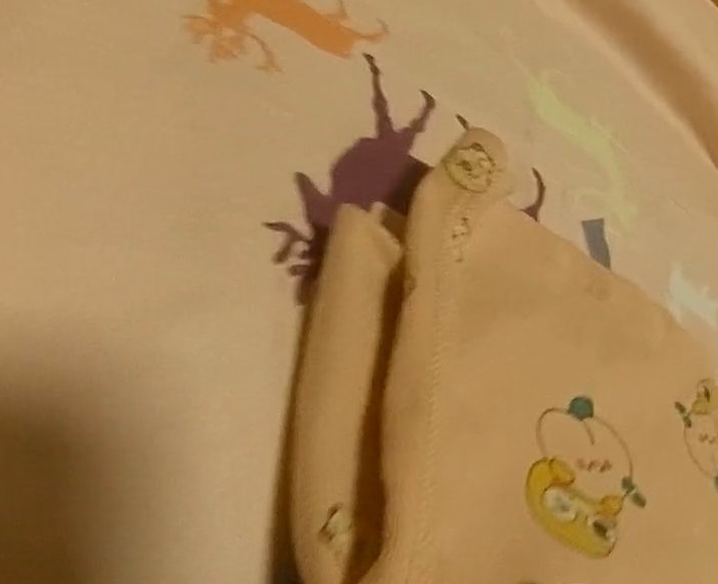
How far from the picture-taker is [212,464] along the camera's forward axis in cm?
10.8

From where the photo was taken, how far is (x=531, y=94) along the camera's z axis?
0.264 metres

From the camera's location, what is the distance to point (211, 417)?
0.369 ft

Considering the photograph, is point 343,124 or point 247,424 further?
point 343,124

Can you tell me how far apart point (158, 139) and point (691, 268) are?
25.9 cm

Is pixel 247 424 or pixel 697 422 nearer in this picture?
pixel 247 424

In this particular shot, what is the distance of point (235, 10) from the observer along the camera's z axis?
0.178 m

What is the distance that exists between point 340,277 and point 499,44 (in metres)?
0.188

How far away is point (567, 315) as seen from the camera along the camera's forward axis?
0.561ft

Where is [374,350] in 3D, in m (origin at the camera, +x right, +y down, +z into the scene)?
(0.003, 0.012, 0.130)

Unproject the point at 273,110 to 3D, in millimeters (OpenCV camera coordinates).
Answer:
(-24, -50, 165)

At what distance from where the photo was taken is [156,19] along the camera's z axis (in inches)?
6.21

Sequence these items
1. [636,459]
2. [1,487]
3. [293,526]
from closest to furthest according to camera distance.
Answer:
[1,487] < [293,526] < [636,459]

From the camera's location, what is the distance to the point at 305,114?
171 millimetres

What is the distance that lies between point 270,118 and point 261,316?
6.1 cm

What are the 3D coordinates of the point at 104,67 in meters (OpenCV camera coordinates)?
(-0.064, -0.058, 0.140)

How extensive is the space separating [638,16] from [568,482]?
34.3 centimetres

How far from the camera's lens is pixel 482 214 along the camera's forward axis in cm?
17.2

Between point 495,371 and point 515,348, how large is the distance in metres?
0.012

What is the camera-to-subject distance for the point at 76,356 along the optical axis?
10.3 cm

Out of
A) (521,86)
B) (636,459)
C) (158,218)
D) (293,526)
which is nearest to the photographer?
(293,526)

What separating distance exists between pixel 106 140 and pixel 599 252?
17.7cm
